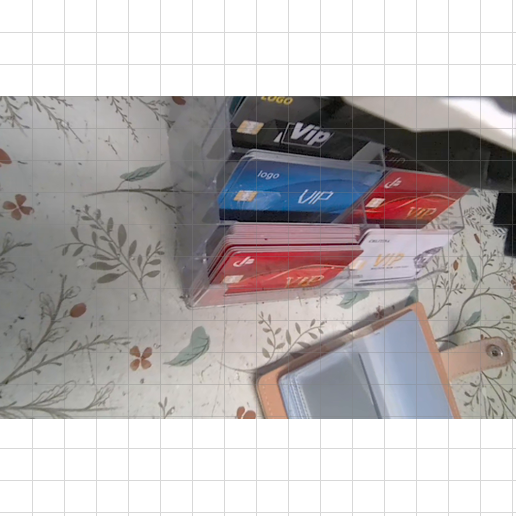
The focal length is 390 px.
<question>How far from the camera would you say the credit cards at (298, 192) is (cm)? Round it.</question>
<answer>Roughly 21 centimetres from the viewpoint.</answer>
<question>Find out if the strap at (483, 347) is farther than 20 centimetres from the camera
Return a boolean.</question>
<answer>True</answer>
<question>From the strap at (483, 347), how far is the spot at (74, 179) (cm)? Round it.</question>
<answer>It's about 31 centimetres.</answer>
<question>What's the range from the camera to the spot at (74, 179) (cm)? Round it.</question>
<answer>21 centimetres or so.</answer>
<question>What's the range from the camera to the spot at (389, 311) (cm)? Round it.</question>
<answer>I'd say 31 centimetres.</answer>
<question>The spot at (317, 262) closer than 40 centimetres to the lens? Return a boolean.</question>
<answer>True</answer>
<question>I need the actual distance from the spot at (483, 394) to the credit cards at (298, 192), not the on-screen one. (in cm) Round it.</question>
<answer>That's roughly 25 centimetres.</answer>
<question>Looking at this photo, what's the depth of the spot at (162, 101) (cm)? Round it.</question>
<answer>25 centimetres from the camera.</answer>
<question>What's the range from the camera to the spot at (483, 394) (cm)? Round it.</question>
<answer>Close to 34 centimetres.</answer>
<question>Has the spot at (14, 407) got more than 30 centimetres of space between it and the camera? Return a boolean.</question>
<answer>False</answer>
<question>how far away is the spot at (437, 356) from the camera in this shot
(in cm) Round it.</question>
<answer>The depth is 31 centimetres.</answer>
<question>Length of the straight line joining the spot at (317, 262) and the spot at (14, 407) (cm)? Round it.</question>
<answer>approx 16 centimetres</answer>
